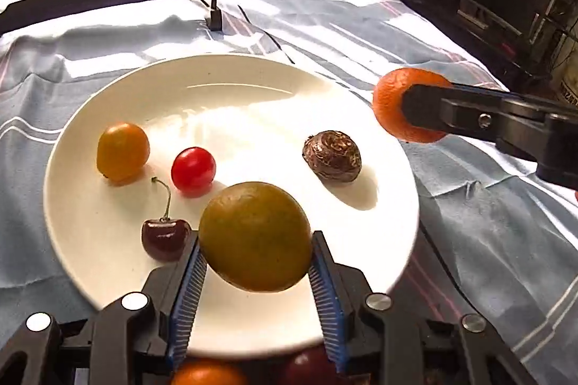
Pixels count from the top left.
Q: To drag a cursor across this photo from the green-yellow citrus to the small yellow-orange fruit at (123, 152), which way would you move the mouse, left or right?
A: left
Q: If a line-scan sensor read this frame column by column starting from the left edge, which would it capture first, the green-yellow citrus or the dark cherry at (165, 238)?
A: the dark cherry
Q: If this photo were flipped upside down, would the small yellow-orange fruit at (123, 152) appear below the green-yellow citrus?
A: yes
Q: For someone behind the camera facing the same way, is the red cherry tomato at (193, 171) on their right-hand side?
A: no
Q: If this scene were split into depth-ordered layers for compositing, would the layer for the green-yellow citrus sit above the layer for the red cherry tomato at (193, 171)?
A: yes
